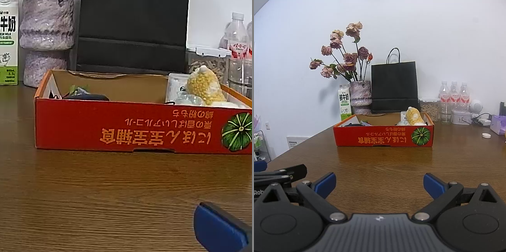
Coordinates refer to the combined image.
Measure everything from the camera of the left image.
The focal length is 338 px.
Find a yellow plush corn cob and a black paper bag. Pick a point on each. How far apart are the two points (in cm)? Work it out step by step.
Yellow plush corn cob: pixel (203, 89), depth: about 53.1 cm
Black paper bag: pixel (133, 14), depth: about 76.1 cm
Offset across the image: about 21.4 cm
Depth offset = 76.1 - 53.1 = 23.0 cm
Total distance = sqrt(offset across the image^2 + depth offset^2) = sqrt(21.4^2 + 23.0^2) = 31.4 cm
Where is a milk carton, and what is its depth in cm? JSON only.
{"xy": [3, 39], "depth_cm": 80.8}
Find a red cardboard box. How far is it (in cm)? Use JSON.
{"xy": [149, 129], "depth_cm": 45.0}
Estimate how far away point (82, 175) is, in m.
0.39
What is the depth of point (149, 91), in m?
0.67
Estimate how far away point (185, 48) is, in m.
0.76
